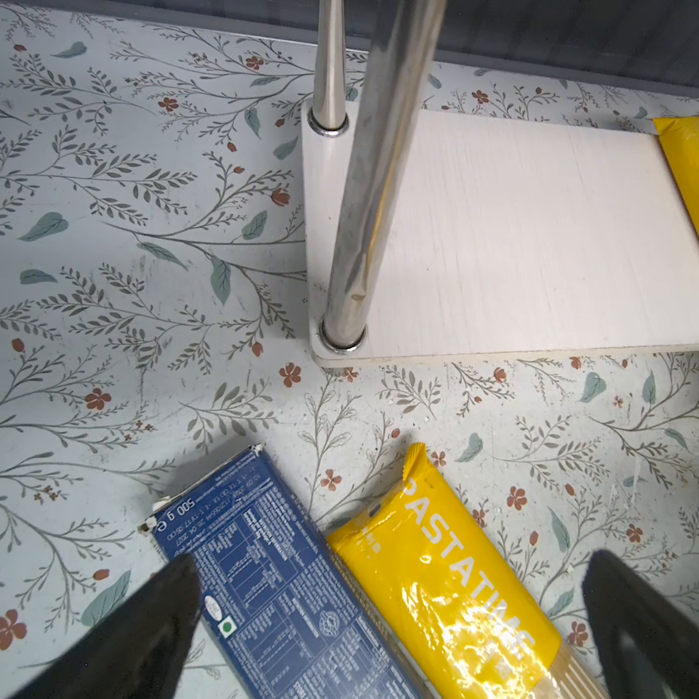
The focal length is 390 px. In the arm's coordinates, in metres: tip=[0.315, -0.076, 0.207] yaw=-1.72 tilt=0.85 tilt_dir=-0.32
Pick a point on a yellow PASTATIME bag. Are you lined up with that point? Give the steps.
Yellow PASTATIME bag: pixel (424, 561)
Spot straight below the gripper: (336, 535)
Gap right in the image ≈ 0.056 m
Gap up in the image ≈ -0.015 m
Image right, in the arm's axes = (cos(yaw), sin(yaw)) = (cos(-1.72), sin(-1.72)) = (-0.149, -0.989)
Image up, in the arm's axes = (-sin(yaw), cos(yaw)) = (0.989, -0.149)
Move = gap right · image right + gap up · image up = 0.056 · (-0.149, -0.989) + (-0.015) · (0.989, -0.149) = (-0.023, -0.053) m
Target = tip + move = (0.315, -0.076) + (-0.023, -0.053) = (0.292, -0.129) m
Length of the move = √((-0.023)² + (-0.053)²) = 0.058 m
Lined up (within 0.02 m)? 0.058 ≥ 0.02, so no
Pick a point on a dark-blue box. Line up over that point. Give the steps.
Dark-blue box: pixel (304, 644)
Spot straight below the gripper: (336, 535)
Gap right in the image ≈ -0.018 m
Gap up in the image ≈ -0.052 m
Image right, in the arm's axes = (cos(yaw), sin(yaw)) = (cos(-1.72), sin(-1.72)) = (-0.149, -0.989)
Image up, in the arm's axes = (-sin(yaw), cos(yaw)) = (0.989, -0.149)
Move = gap right · image right + gap up · image up = -0.018 · (-0.149, -0.989) + (-0.052) · (0.989, -0.149) = (-0.049, 0.026) m
Target = tip + move = (0.315, -0.076) + (-0.049, 0.026) = (0.266, -0.050) m
Length of the move = √((-0.049)² + 0.026²) = 0.055 m
Lined up already (within 0.02 m)? 0.055 ≥ 0.02, so no
